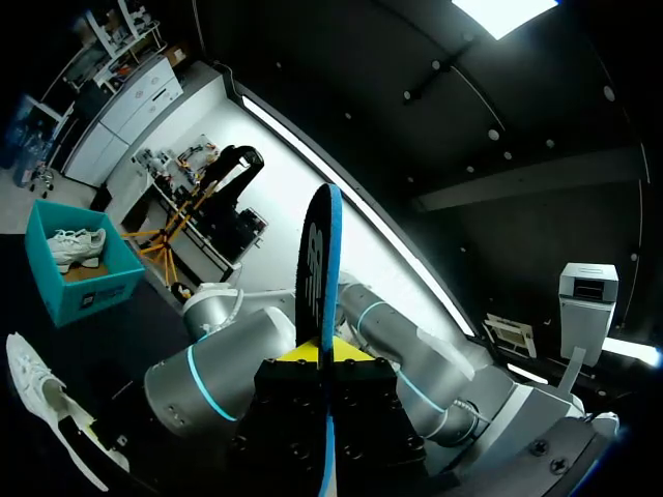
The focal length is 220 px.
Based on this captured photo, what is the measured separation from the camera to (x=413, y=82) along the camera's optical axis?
1.546m

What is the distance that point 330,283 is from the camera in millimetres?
105

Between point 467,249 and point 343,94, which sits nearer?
point 343,94

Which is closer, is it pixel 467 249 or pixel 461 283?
pixel 467 249

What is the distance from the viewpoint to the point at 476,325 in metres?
3.624

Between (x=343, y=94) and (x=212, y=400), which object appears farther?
(x=343, y=94)

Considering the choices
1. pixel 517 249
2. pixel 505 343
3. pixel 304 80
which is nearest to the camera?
pixel 517 249

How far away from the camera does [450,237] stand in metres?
3.328

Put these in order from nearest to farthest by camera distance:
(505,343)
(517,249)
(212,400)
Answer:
1. (212,400)
2. (517,249)
3. (505,343)

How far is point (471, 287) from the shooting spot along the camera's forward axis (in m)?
3.536

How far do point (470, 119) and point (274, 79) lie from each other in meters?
2.872

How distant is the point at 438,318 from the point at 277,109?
4.651m

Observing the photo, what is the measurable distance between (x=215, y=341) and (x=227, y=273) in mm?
2794

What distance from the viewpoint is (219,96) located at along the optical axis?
2.608m

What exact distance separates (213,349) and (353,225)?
326.7cm

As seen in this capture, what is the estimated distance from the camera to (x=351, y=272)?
334.2cm

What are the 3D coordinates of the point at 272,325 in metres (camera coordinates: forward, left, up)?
(0.198, 0.054, -0.069)

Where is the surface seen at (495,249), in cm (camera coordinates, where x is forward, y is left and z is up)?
(253.0, -244.5, 7.1)

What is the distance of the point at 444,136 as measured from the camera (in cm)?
185.6

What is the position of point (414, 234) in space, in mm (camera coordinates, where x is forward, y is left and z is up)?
(3199, -1330, 299)

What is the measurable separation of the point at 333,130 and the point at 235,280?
8.378 ft

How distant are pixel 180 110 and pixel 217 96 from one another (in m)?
0.737

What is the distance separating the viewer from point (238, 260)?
103.05 inches
